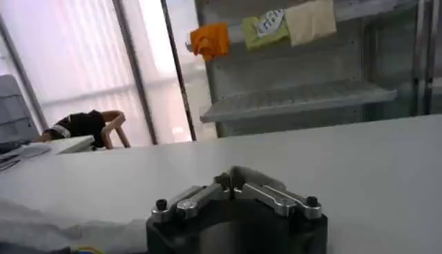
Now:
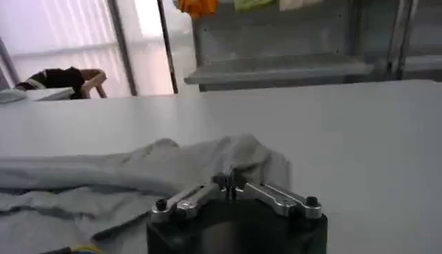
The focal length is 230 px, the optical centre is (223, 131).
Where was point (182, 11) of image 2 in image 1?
[195, 54]
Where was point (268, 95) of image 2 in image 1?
[289, 140]
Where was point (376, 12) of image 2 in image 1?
[390, 37]
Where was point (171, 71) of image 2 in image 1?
[187, 109]
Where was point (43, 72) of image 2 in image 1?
[68, 118]
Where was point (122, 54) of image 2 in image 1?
[140, 94]
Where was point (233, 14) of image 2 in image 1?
[244, 52]
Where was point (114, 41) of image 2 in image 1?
[133, 82]
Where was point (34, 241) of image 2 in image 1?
out of view
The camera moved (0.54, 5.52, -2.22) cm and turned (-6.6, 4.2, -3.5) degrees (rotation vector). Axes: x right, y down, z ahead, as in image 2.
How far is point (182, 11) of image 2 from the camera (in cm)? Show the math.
Match in image 1: (195, 54)
Lens distortion: small
With the camera's turn undone = (195, 54) rotated by (6.6, -4.2, 3.5) degrees = (182, 20)
Disparity in y = 20 - 11 = 9 px, too small to triangulate
Estimated depth ~ 108.7 cm
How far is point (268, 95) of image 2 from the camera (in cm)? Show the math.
Match in image 1: (289, 140)
Lens distortion: small
With the camera's turn undone = (289, 140) rotated by (6.6, -4.2, 3.5) degrees = (271, 117)
Disparity in y = 117 - 95 = 22 px
Pixels from centre = 117 - 131 = -14 px
Depth = (focal length * move down - pixels from centre * move ahead) / disparity = (230 * 5.52 - (-14) * (-2.22)) / 22 = (1269.6 - 31.08) / 22 = 1238.52 / 22 = 56.3 cm
